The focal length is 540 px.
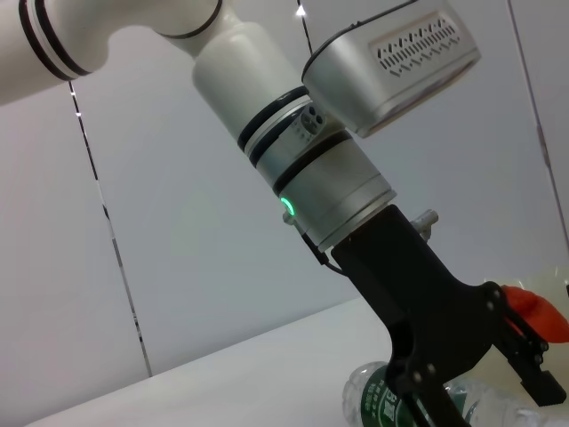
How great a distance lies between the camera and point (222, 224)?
861 millimetres

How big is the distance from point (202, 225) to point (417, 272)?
568mm

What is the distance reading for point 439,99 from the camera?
28.15 inches

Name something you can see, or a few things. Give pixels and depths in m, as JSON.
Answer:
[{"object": "bottle", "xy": [379, 400], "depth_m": 0.396}]

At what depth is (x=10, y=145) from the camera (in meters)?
0.75

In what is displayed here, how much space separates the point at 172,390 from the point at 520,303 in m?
0.44

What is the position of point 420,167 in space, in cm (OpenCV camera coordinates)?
(18.8, -6.8, 77.9)

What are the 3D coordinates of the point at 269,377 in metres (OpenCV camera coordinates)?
(-0.025, 0.194, 0.642)

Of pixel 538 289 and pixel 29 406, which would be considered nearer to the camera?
pixel 538 289

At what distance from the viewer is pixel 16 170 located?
2.473ft

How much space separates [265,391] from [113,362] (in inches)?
11.82

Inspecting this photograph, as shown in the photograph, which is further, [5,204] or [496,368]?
[5,204]

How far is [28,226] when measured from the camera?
75.6 centimetres

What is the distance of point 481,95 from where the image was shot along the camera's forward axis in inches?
25.86

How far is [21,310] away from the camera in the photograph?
747 mm

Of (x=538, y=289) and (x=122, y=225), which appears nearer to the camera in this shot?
(x=538, y=289)

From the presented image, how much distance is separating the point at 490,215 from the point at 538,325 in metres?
0.25

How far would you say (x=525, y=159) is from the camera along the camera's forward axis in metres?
0.63
